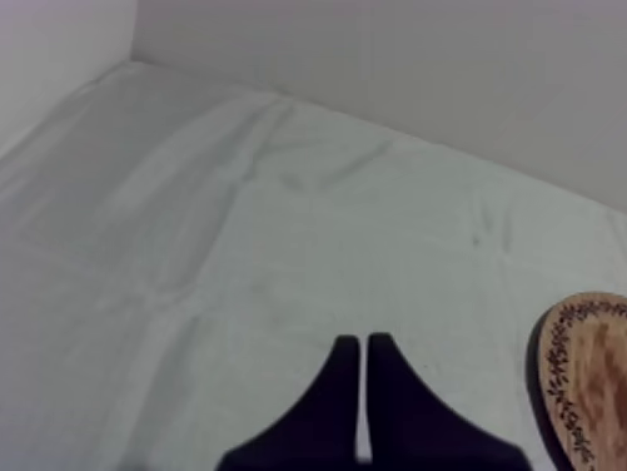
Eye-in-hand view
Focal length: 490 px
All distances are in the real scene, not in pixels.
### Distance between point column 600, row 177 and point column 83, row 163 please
Approximately 68.5 cm

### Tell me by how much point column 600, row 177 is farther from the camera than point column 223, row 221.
Approximately 19.0 cm

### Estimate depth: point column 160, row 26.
Approximately 64.7 cm

